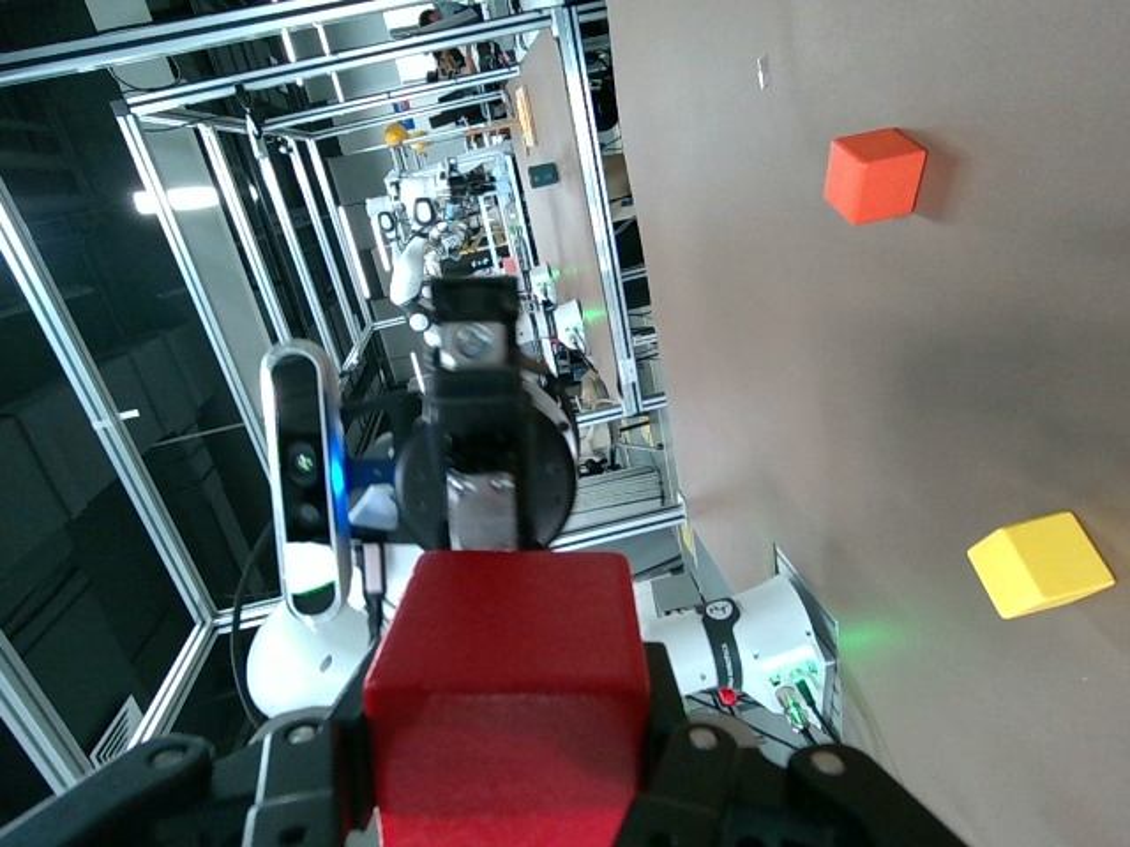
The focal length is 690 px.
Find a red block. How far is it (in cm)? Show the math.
Location: (507, 678)
Edge pixels: (364, 699), (648, 699)
Apparent size = 648 - 364 = 284 px
Physical size ≈ 5.0 cm
Depth = focal length · physical size / apparent size = 690 · 5.0 / 284 = 12.1 cm
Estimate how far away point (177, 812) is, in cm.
10.0
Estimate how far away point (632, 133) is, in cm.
128.8
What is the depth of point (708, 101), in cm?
87.4
